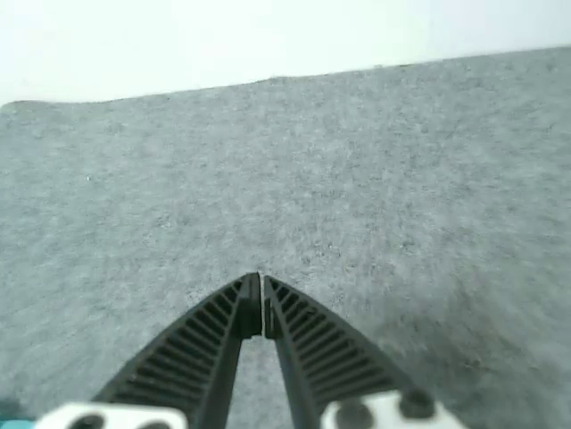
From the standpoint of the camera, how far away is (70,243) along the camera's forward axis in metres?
0.282

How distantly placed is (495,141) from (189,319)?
271 mm

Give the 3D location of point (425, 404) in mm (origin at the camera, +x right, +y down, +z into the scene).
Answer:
(27, 36, 76)

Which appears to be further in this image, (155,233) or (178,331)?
(155,233)

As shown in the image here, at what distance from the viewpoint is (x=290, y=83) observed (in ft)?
1.192

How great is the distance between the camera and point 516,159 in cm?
28.6

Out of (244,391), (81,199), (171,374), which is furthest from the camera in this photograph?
(81,199)

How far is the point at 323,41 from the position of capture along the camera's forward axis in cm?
36.0

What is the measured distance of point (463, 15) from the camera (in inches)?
13.48

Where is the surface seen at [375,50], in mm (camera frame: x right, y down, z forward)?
(87, -143, 365)

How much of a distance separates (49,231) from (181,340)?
0.242 metres

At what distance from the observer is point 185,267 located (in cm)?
26.0

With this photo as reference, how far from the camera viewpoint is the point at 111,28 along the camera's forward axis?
0.361 meters

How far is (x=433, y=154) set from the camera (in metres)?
0.290

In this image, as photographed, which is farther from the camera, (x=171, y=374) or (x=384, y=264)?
(x=384, y=264)

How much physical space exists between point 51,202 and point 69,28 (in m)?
0.163

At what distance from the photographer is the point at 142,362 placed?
9.1 cm

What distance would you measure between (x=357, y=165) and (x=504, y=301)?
125 mm

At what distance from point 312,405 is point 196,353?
30 mm

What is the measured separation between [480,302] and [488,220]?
58 millimetres

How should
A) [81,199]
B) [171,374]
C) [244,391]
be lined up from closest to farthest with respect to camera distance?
[171,374] < [244,391] < [81,199]

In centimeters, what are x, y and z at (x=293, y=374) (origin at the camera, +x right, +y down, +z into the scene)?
(0.4, 3.8, 9.4)
